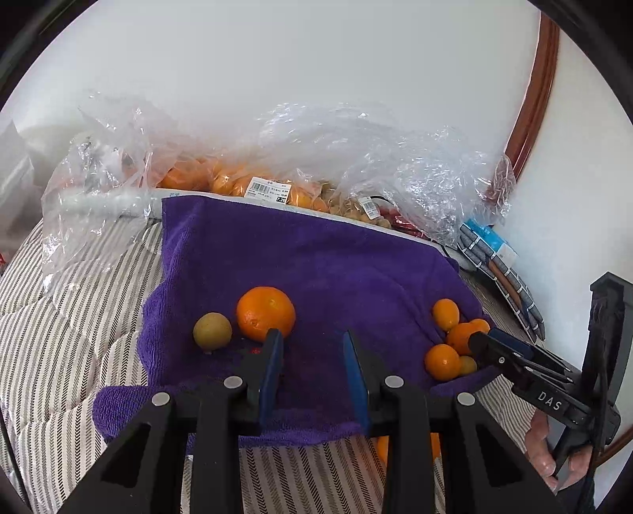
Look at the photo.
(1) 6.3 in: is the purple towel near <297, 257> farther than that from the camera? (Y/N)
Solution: Y
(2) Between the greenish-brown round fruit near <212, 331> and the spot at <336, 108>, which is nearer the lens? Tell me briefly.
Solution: The greenish-brown round fruit near <212, 331> sits closer.
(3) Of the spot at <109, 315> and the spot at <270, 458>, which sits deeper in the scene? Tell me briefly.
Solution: The spot at <109, 315> is further away.
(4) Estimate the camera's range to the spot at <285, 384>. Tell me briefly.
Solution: 5.7 in.
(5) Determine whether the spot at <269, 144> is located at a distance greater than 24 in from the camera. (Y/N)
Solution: N
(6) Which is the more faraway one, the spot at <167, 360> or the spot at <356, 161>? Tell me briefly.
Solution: Farther: the spot at <356, 161>
